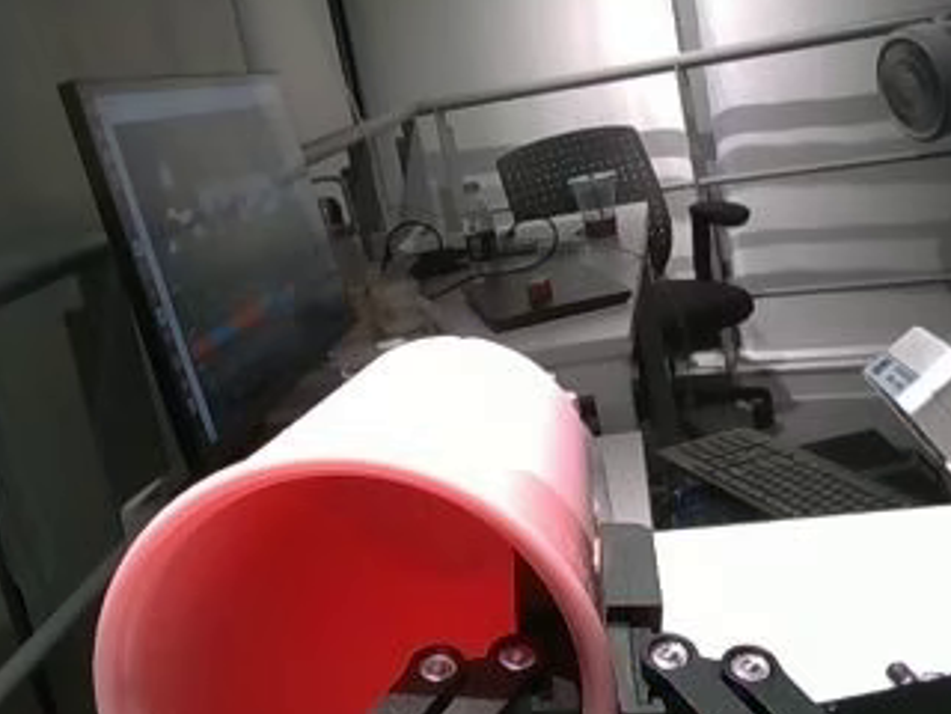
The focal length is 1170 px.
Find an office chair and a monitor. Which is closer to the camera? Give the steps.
Office chair: at (693, 313), depth ≈ 297.0 cm
Monitor: at (206, 263), depth ≈ 117.1 cm
Depths: 117.1 < 297.0
Closer to the camera: monitor
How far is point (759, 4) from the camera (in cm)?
311.9
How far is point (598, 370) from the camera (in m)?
1.524
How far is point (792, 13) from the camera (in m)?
3.106
